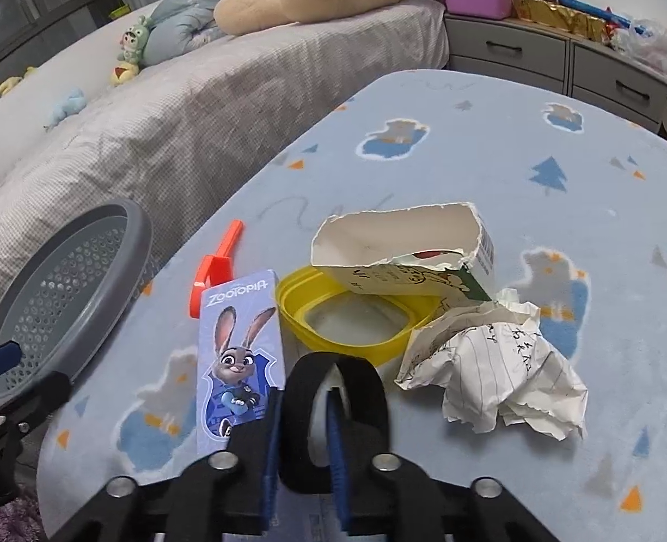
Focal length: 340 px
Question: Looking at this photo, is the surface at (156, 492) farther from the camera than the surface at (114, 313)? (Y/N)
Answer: N.

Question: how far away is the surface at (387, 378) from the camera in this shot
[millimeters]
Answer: Around 154 mm.

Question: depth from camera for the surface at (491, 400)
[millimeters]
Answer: Depth: 98 mm.

